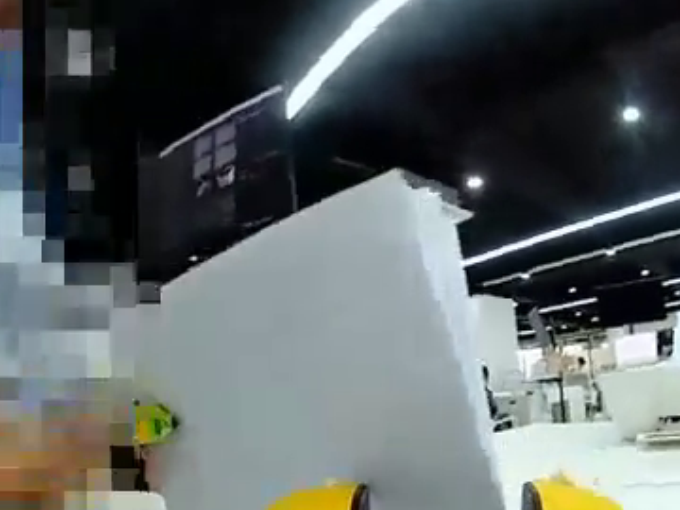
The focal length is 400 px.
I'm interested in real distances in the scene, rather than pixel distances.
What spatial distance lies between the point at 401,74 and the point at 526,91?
2.965 ft

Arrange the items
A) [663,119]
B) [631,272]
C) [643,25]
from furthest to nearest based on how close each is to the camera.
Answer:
[631,272] > [663,119] > [643,25]

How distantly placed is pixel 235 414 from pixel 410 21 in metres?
2.440

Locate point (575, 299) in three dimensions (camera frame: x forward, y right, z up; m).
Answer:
(5.381, 3.640, -0.642)

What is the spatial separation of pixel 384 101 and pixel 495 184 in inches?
59.36

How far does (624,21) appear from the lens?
5.545 feet

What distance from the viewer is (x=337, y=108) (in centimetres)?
284.0

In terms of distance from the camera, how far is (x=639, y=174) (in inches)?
119.03

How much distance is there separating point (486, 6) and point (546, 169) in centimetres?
188.4

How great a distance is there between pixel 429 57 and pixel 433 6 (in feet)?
1.353

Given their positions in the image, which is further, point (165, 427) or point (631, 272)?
point (631, 272)

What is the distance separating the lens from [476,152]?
3186 millimetres

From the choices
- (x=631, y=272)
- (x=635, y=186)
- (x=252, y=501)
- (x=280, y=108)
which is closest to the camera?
(x=252, y=501)

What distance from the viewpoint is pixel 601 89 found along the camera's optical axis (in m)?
2.265

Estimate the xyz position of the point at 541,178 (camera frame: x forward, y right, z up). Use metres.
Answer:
(3.387, 1.865, 0.781)

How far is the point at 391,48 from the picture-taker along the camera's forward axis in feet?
7.487

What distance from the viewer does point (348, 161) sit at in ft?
11.231

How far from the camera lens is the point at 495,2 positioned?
1.852m

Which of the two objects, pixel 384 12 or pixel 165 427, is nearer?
pixel 165 427

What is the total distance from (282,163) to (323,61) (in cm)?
143.2

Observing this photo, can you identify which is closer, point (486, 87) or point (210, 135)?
point (210, 135)

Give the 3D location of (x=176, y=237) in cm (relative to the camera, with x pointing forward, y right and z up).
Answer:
(105.6, -46.6, 6.0)

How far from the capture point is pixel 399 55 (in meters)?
2.341
